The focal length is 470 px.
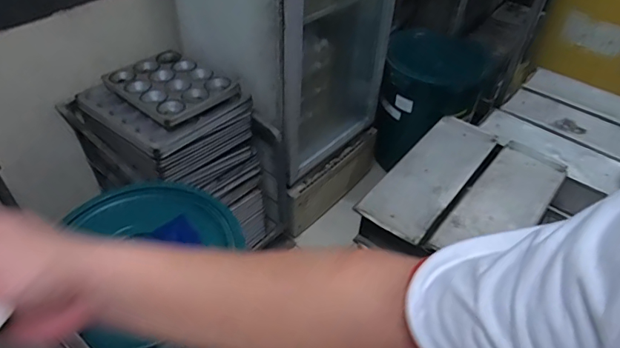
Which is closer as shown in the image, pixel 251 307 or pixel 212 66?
pixel 251 307

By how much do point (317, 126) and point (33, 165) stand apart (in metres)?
0.968

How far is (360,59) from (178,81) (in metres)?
0.762

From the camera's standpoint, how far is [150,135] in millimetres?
1277

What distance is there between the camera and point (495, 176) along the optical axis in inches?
37.91

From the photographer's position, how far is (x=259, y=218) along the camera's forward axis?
1.616 m

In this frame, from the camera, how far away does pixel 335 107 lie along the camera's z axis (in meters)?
1.839

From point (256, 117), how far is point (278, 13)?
33.8 cm

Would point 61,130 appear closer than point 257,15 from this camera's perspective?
No

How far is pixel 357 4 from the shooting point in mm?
1657

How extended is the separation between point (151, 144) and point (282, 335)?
1032 millimetres

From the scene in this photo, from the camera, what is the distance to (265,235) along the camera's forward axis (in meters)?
1.679

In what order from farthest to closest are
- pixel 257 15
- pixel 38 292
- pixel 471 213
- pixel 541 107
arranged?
pixel 257 15 > pixel 541 107 > pixel 471 213 > pixel 38 292

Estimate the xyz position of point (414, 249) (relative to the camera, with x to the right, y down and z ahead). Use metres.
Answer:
(0.187, 0.135, 0.827)

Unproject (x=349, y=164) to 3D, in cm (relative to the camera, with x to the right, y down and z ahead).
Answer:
(16.9, -3.9, 198.0)

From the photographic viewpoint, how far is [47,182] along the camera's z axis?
1504mm

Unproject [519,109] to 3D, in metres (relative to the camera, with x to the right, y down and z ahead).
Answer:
(0.523, -0.162, 1.161)

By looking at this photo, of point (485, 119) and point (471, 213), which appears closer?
point (471, 213)

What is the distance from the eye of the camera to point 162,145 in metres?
1.252

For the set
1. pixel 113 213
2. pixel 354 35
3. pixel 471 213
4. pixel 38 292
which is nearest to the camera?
pixel 38 292

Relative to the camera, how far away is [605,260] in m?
0.197

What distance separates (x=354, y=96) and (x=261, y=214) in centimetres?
66.0

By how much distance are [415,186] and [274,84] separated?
69.6 cm
